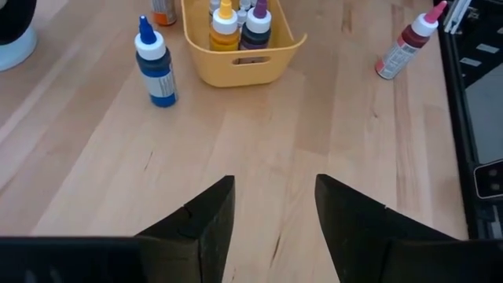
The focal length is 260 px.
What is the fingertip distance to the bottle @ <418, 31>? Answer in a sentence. The gap is 345 mm.
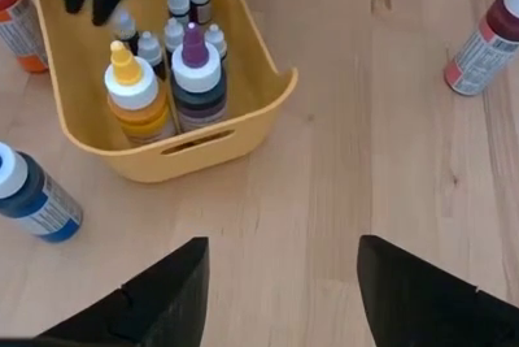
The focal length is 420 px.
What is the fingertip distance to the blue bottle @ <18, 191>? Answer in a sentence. The gap is 175 mm.
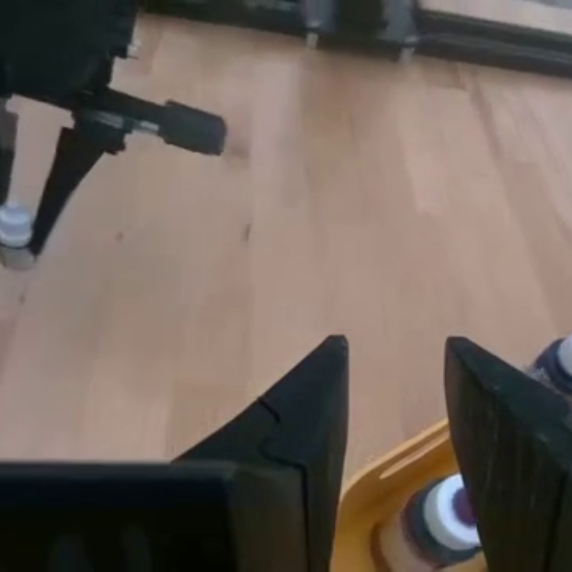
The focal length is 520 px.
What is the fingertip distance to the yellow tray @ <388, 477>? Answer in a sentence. The gap is 160 mm.
